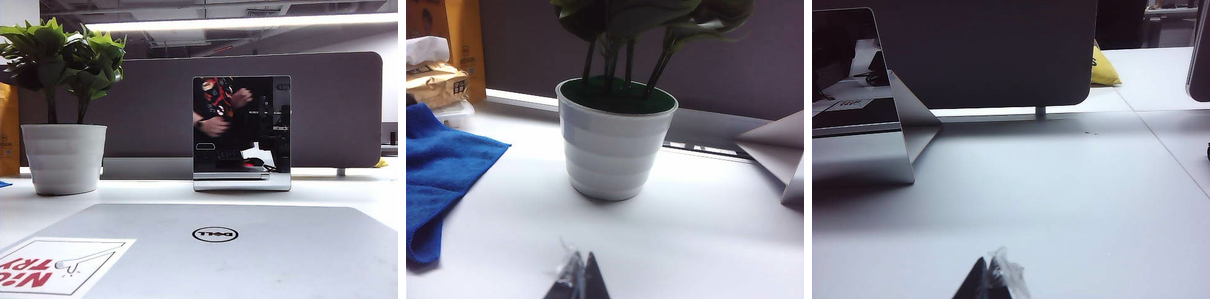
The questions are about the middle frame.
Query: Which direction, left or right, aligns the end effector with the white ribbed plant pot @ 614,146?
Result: Right.
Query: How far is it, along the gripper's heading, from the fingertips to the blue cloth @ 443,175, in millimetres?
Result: 255 millimetres.
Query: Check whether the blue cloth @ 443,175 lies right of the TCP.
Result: Nope.
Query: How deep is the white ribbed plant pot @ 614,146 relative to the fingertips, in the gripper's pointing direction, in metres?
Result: 0.229 metres.
